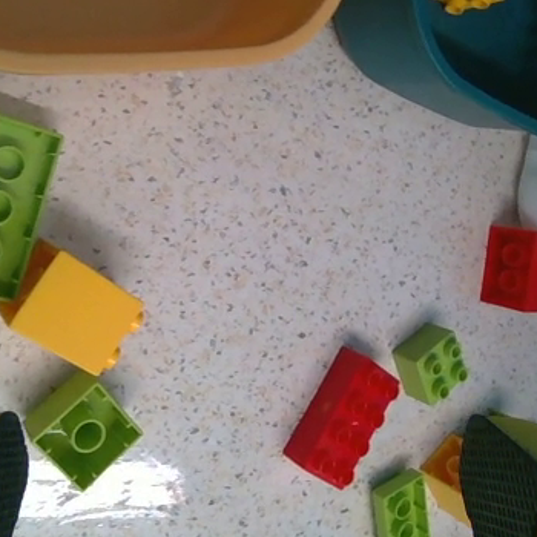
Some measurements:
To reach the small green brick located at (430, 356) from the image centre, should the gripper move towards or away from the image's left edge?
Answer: away from
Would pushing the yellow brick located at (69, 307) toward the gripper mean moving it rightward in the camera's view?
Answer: yes
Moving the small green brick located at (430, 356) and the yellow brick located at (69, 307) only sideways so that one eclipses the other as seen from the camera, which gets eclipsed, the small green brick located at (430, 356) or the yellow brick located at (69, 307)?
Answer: the small green brick
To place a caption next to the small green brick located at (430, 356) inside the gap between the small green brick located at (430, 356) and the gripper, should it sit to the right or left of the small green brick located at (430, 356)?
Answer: left
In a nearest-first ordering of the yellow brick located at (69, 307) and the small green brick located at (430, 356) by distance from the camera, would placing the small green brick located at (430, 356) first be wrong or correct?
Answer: wrong
